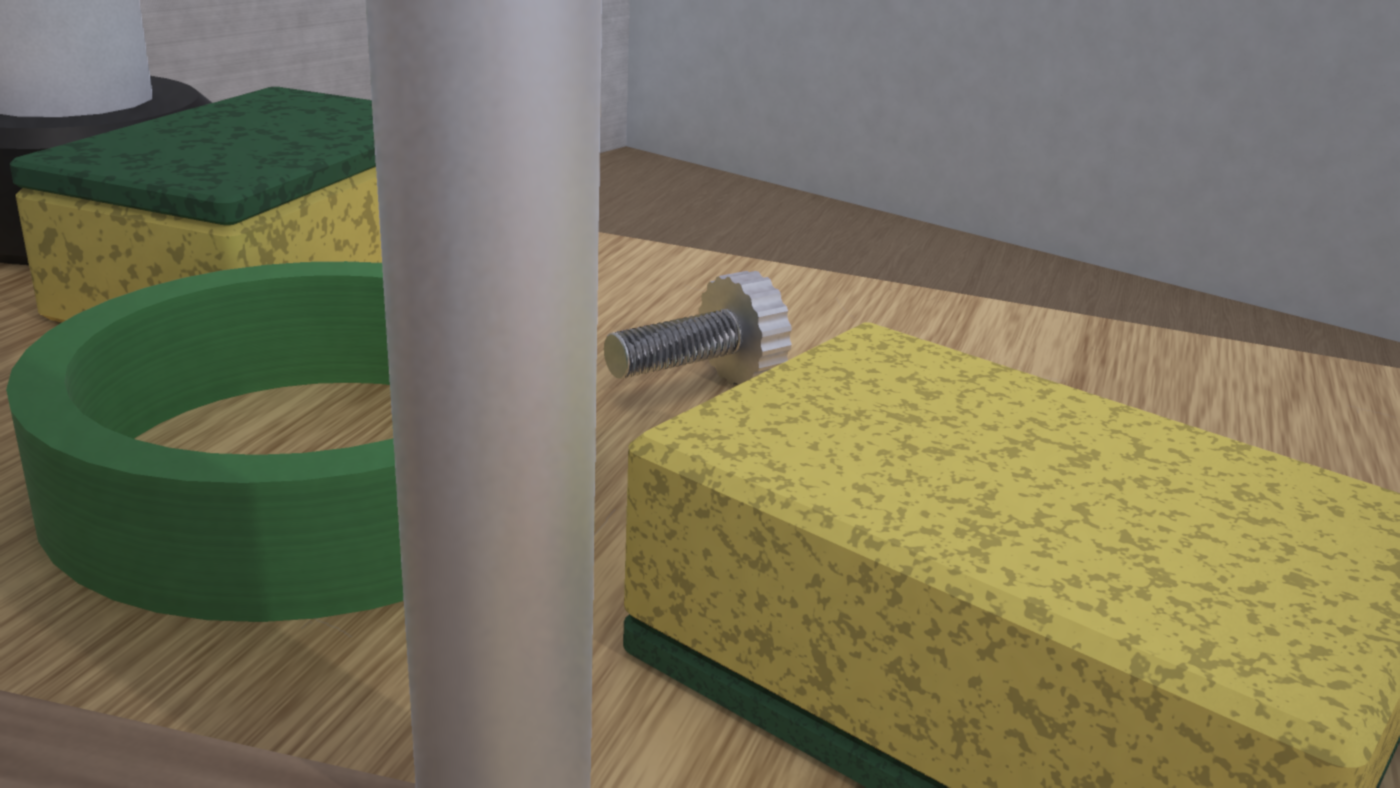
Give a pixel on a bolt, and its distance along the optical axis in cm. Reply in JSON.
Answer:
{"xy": [719, 335], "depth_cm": 26.2}

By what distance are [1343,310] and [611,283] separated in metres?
2.90

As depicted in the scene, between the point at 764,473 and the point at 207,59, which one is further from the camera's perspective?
the point at 207,59

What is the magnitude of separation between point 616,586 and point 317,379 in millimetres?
96

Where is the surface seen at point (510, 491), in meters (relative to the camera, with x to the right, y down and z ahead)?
(-0.018, 0.009, 0.117)

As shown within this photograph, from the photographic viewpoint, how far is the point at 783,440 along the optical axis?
171 millimetres

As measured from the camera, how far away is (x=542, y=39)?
10.1 cm

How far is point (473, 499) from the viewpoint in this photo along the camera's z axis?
0.383 feet

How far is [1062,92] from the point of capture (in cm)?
305.2

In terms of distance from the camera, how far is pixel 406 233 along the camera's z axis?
10.8 cm

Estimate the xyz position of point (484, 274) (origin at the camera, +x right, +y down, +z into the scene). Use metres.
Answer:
(-0.018, -0.010, 0.107)

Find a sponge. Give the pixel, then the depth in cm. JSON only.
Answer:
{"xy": [200, 196], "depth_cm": 25.4}

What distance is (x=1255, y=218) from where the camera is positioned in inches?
113.02

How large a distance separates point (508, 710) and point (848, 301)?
0.21m

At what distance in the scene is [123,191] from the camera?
0.26 m

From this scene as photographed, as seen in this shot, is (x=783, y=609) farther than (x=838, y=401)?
No

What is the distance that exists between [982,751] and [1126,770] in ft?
0.06

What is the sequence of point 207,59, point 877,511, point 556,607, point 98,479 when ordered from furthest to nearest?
point 207,59 → point 98,479 → point 877,511 → point 556,607

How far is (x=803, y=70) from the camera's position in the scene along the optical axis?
11.414 feet
